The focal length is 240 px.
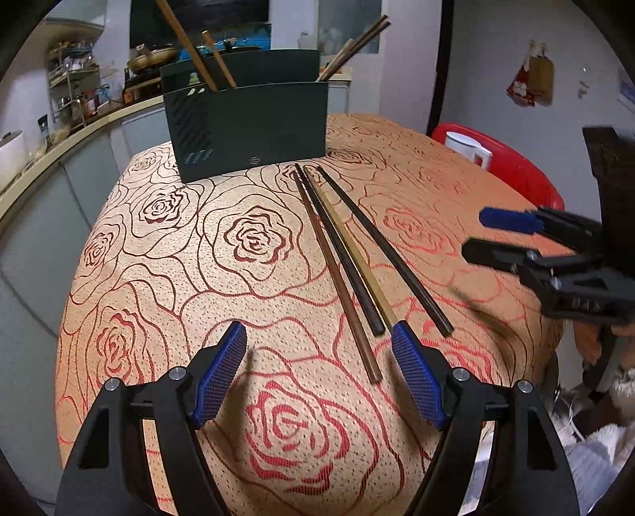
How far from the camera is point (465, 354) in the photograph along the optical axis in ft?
0.428

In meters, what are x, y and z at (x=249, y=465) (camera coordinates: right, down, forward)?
(-0.033, 0.099, 0.086)

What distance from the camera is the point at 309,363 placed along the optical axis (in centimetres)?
13.0

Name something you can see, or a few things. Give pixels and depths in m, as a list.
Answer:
- dark green utensil holder (250, 131): 0.270 m

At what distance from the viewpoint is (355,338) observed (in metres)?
0.141

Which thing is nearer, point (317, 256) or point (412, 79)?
point (317, 256)

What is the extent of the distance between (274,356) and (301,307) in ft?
0.124

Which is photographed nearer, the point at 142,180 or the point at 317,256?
the point at 317,256

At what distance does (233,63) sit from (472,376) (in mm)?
375

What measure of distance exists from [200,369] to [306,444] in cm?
6.6

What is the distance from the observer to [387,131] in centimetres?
47.0

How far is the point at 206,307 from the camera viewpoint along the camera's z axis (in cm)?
15.3

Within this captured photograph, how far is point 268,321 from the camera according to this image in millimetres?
148

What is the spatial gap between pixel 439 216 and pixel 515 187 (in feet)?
2.290

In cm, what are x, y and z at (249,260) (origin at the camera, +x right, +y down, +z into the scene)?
(-5.2, -0.2, 18.5)

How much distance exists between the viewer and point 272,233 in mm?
208

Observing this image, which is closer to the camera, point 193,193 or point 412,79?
point 193,193

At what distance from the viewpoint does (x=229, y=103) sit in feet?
0.761
